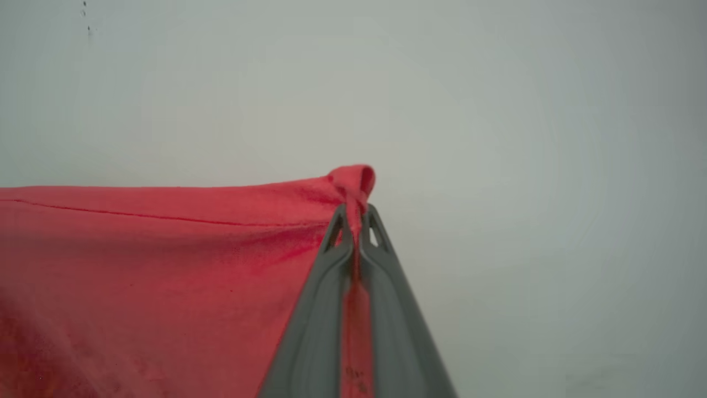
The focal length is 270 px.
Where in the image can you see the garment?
(165, 249)

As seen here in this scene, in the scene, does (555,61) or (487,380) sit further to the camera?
(487,380)

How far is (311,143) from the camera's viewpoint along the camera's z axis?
0.307 metres

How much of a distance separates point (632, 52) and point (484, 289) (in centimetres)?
32.7

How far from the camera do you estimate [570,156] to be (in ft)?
0.938

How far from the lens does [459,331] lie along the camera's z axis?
0.359m

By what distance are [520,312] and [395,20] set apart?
0.398 meters

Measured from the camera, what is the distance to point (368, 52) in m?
0.308

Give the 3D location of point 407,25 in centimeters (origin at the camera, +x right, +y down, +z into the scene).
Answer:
(6.5, -20.0, 31.5)

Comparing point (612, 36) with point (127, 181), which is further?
point (127, 181)

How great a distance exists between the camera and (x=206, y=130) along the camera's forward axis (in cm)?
33.0

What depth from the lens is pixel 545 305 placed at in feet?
1.098

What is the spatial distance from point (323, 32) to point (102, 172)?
1.191 ft

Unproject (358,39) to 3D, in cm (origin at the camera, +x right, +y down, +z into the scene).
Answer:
(0.8, -18.1, 31.3)

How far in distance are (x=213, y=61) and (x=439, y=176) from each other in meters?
0.290

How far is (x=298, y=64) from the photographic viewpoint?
0.302m

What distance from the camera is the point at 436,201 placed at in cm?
31.0
